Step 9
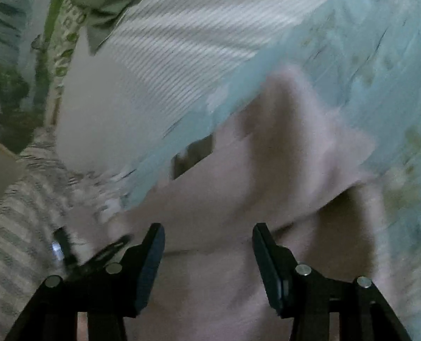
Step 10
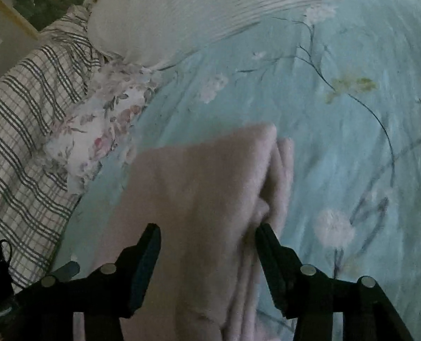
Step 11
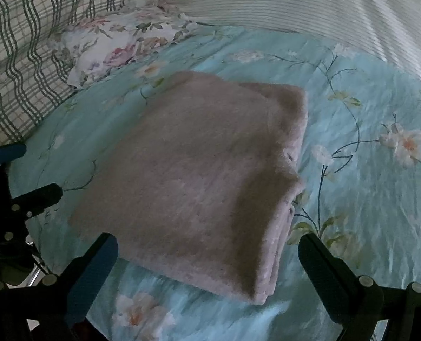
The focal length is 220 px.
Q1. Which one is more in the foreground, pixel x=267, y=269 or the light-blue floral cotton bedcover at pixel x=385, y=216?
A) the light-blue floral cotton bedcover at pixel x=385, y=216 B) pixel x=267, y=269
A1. B)

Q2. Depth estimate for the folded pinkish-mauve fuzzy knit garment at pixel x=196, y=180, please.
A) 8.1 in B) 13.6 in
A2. A)

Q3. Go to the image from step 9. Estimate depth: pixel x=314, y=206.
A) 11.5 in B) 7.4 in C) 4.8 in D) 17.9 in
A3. B)

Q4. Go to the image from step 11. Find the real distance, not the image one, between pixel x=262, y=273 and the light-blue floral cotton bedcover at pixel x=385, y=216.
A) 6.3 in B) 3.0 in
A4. A)

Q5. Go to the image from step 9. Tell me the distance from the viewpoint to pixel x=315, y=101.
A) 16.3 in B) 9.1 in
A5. B)

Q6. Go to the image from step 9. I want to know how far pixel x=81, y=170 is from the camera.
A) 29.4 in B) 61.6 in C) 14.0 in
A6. A)

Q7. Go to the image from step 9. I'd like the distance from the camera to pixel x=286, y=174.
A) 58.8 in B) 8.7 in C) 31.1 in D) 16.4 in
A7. B)

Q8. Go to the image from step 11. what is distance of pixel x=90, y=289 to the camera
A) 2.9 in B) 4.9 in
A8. A)

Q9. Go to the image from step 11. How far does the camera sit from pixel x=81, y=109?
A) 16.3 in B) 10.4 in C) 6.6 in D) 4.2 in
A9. A)

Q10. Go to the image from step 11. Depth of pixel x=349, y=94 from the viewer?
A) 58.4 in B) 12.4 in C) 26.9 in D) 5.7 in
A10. B)

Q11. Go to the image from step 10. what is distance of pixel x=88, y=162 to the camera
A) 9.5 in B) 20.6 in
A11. B)

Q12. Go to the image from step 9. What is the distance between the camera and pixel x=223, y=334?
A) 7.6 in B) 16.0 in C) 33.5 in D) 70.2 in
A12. A)

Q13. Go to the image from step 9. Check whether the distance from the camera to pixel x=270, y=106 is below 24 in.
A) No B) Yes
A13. B)

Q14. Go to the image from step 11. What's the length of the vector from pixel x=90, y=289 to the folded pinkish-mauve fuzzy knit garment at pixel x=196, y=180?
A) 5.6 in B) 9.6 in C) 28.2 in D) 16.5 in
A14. A)

